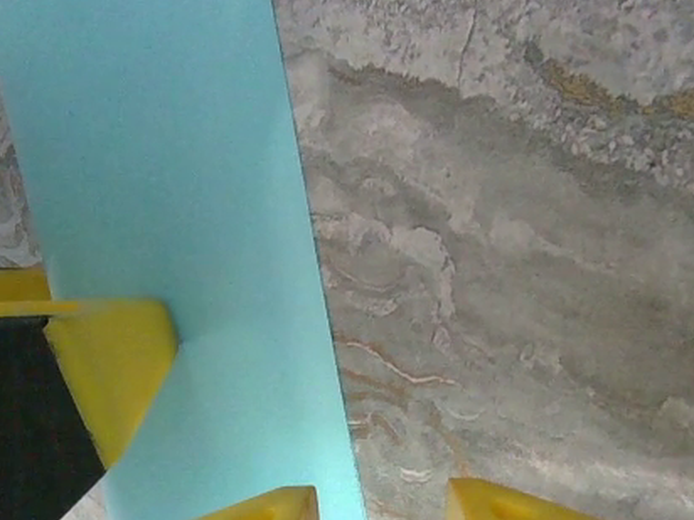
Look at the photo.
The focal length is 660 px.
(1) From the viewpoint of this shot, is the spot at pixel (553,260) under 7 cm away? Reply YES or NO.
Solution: NO
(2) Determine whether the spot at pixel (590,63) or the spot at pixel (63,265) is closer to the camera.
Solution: spot at pixel (590,63)
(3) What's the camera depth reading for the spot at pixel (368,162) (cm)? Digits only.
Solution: 12.6
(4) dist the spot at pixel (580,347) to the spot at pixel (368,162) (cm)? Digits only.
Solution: 5.2
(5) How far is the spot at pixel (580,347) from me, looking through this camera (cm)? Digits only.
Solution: 10.3
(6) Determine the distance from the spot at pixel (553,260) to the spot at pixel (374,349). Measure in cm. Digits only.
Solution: 4.6
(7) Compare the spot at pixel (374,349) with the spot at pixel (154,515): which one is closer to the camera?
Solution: spot at pixel (374,349)
